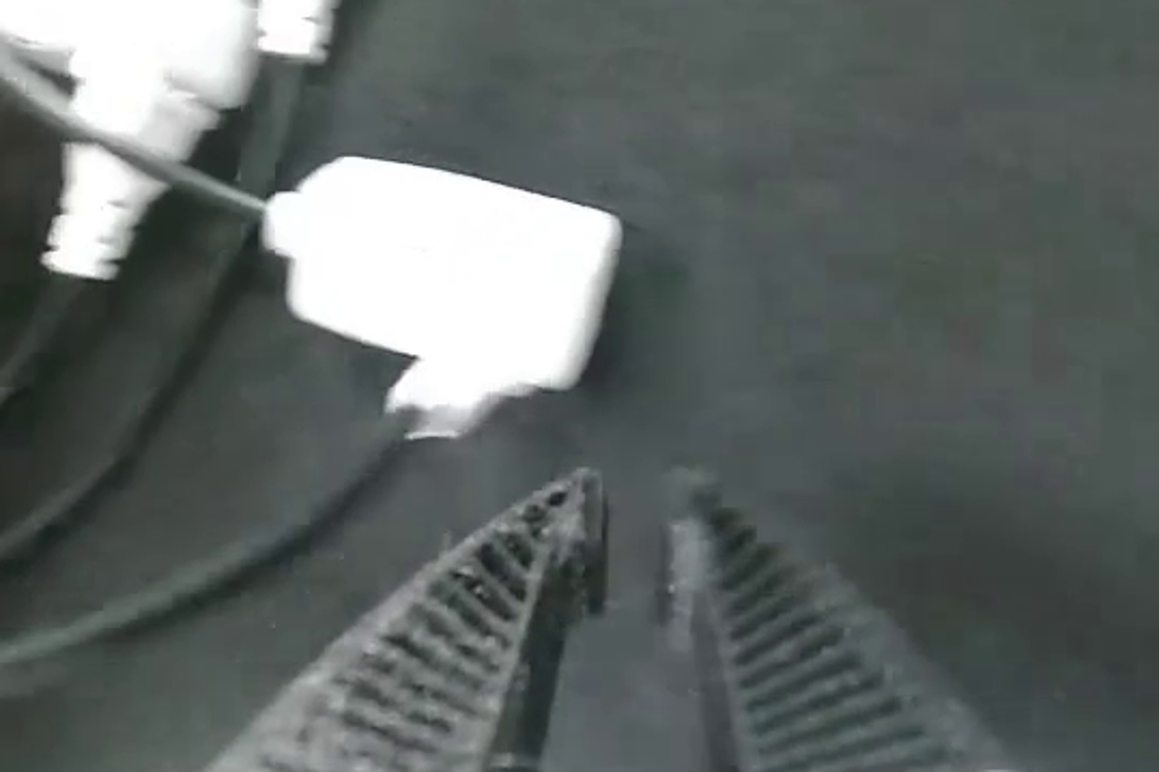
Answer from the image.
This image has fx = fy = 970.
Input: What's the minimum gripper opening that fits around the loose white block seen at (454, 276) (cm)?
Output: 5.3
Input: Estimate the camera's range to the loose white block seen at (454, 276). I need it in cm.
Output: 15.7
